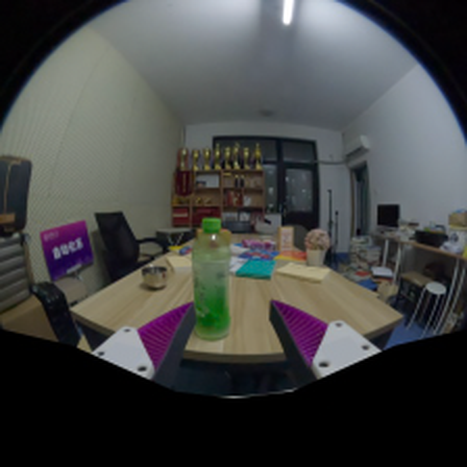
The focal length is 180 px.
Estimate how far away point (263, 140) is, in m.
3.57
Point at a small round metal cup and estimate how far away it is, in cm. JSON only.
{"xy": [153, 276], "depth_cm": 47.5}
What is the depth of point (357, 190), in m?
3.53
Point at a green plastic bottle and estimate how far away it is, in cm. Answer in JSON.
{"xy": [211, 247], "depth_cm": 27.3}
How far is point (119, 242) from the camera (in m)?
1.46
